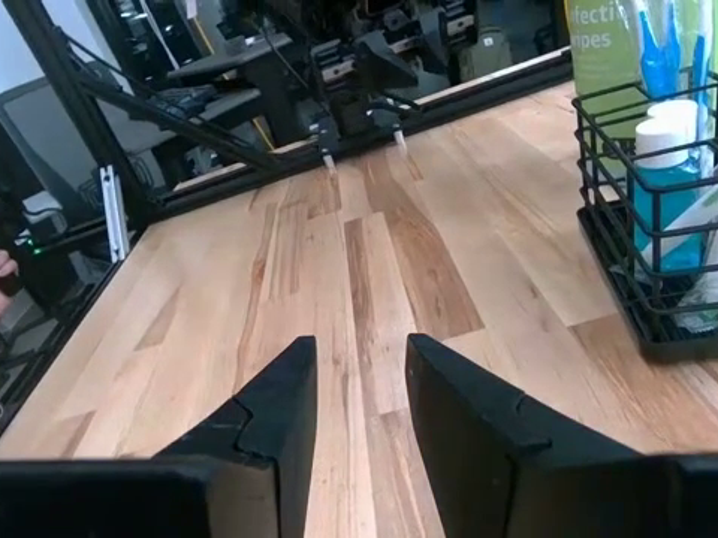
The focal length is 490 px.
Along the tool axis, the small blue bottle sits beyond the tool tip by 154 millimeters.
From the hand's current position, the small blue bottle is to the right.
Per the wrist feed, pointing the jaws at the small blue bottle needs a move up.
